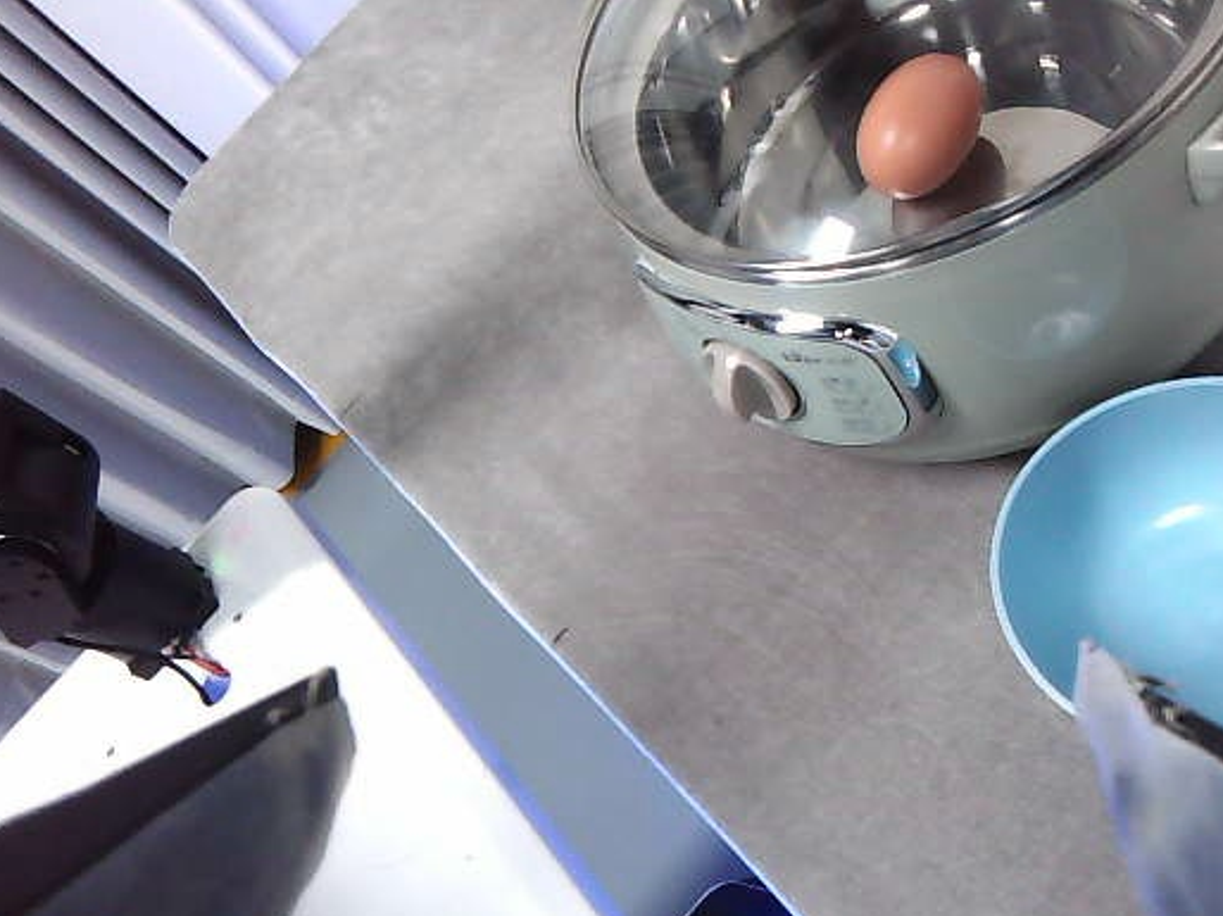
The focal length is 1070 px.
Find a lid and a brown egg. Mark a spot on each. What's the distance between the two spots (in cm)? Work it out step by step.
Lid: pixel (734, 89), depth ≈ 45.1 cm
Brown egg: pixel (922, 122), depth ≈ 39.5 cm
Offset in the image plane ≈ 7.6 cm
Depth offset = 45.1 − 39.5 = 5.6 cm
Distance = √(offset in the image plane² + depth offset²) = √(7.6² + 5.6²) = 9.4 cm
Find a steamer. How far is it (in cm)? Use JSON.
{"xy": [995, 305], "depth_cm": 31.8}
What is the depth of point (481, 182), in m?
0.641
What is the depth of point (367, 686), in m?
0.508
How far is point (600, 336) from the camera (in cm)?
54.0
